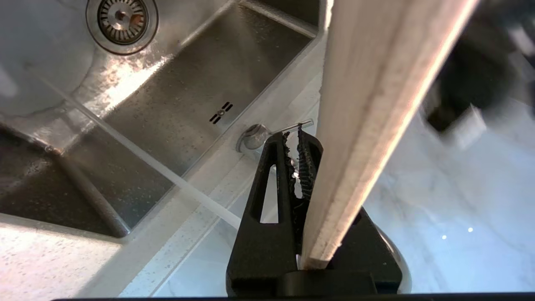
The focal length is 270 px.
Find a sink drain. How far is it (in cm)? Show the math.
Position in the image: (121, 19)
Endpoints: (88, 27), (156, 27)
Apparent size = 156 - 88 = 68 px
Actual size ≈ 10.9 cm
Depth = focal length · actual size / apparent size = 270 · 10.9 / 68 = 43.3 cm
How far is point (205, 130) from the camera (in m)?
0.471
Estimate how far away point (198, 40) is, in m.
0.532
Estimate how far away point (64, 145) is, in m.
0.445
